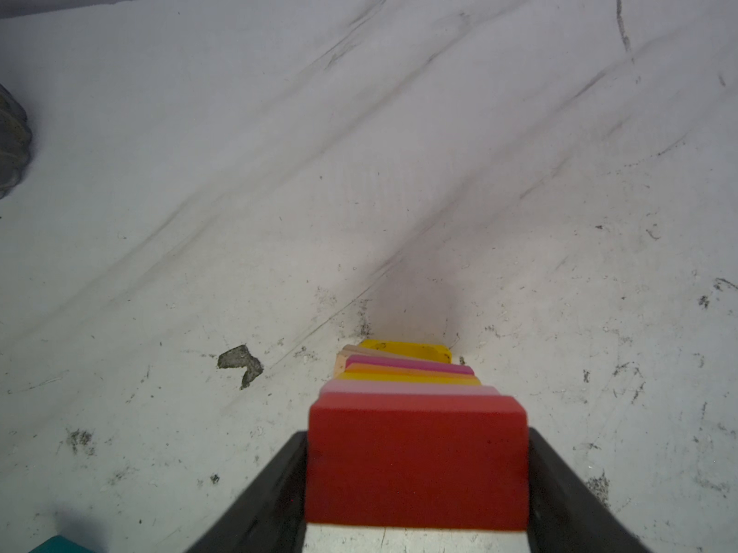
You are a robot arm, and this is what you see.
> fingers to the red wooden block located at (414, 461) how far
about 0.5 in
